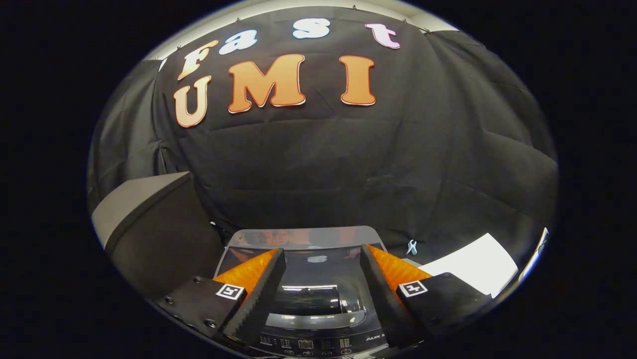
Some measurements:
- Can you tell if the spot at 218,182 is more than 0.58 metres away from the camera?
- yes
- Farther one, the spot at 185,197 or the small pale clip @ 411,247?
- the small pale clip @ 411,247
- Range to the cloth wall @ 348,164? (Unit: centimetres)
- around 75 centimetres
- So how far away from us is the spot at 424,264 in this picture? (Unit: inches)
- around 39 inches
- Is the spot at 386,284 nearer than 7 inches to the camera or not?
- yes
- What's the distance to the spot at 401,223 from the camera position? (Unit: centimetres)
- around 94 centimetres
